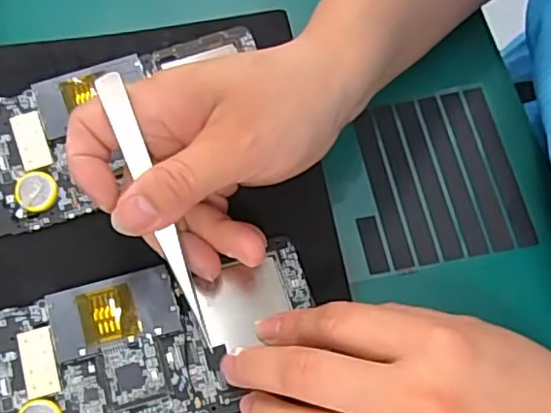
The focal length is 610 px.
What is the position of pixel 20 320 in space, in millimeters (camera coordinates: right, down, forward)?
(-116, 51, 262)

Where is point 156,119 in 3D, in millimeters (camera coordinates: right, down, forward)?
(-48, -35, 244)

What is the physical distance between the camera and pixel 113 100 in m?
0.243

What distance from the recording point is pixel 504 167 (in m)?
0.329

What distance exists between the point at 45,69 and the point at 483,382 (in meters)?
0.265

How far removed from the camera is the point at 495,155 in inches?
13.15

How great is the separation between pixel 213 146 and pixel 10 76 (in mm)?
153

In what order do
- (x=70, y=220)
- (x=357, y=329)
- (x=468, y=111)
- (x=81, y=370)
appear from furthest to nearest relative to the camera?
(x=468, y=111)
(x=70, y=220)
(x=81, y=370)
(x=357, y=329)

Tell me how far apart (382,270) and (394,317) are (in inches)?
2.96

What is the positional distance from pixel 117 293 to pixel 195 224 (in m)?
0.049

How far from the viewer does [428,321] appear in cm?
22.8

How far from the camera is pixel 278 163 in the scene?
0.247 m

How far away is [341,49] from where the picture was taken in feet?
0.856

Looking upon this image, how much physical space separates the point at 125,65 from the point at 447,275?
0.194 m

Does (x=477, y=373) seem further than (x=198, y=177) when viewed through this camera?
No

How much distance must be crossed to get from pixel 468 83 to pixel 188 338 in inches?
7.97

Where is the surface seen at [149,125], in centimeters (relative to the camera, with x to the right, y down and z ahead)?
(-5.1, -3.3, 24.6)

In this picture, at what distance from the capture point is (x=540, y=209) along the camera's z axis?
0.318 m

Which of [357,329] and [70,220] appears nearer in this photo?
[357,329]

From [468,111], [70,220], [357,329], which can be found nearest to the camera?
[357,329]

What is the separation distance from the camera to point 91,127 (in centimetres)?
24.4

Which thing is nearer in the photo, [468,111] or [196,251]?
[196,251]

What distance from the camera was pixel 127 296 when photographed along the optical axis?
0.886ft
